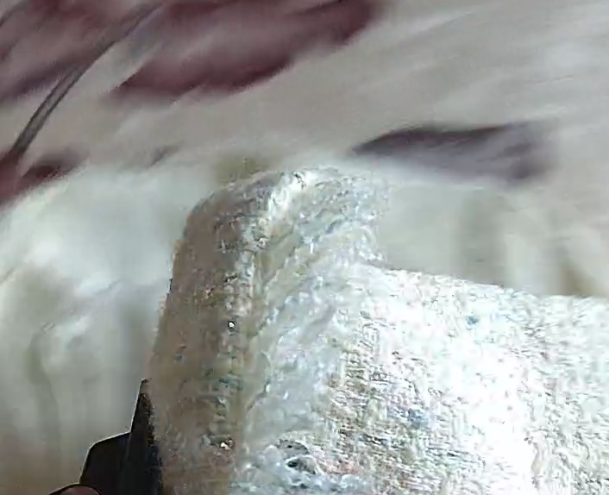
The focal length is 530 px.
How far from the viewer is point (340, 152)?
25.1cm

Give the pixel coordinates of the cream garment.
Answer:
[373, 364]

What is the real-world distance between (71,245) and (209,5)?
18.1 centimetres

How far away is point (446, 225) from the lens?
0.222m

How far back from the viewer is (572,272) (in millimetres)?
208

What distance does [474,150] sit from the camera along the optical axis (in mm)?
242

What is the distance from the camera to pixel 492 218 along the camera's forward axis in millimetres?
222

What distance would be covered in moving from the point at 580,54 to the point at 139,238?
25.7cm

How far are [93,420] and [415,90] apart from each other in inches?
8.45

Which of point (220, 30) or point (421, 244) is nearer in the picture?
point (421, 244)

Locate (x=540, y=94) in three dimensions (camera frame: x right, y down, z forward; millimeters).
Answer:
(126, -78, 252)

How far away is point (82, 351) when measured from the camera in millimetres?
207

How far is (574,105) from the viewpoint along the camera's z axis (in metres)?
0.247

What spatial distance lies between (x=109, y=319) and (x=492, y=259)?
0.162 m

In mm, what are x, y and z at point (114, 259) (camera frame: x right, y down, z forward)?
(-84, 5, 228)

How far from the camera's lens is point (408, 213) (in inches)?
8.94

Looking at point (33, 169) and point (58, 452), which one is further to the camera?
point (33, 169)
